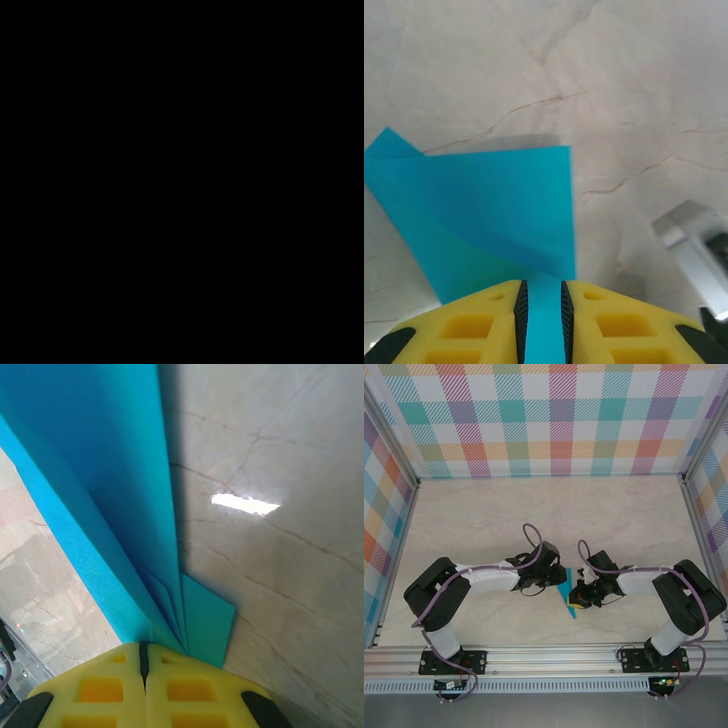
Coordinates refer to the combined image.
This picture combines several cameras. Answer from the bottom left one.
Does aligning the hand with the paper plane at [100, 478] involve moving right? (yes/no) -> No
